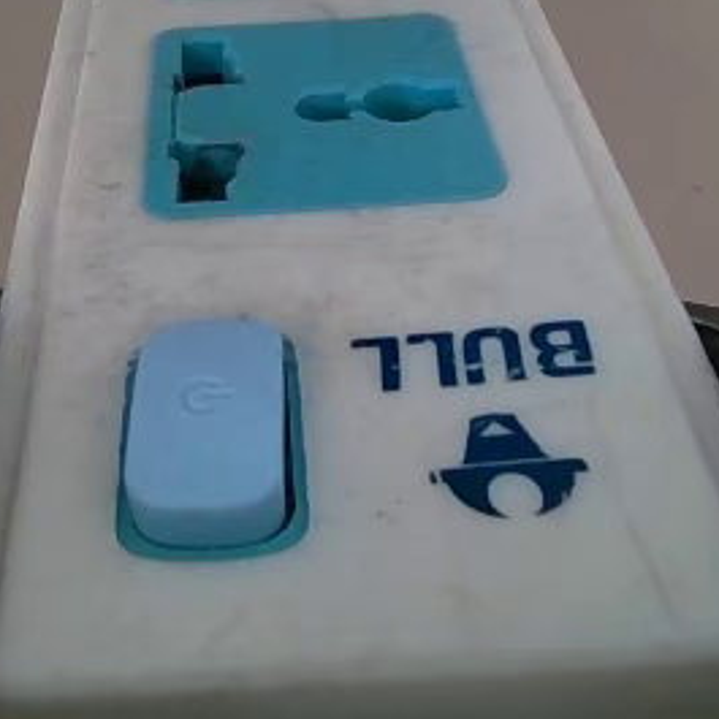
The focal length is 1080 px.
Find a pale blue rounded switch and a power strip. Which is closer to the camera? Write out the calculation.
Pale blue rounded switch: at (207, 421), depth ≈ 7.3 cm
Power strip: at (321, 142), depth ≈ 10.1 cm
Depths: 7.3 < 10.1
Answer: pale blue rounded switch
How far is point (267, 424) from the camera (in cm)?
7.2
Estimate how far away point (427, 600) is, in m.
0.07
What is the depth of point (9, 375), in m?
0.08
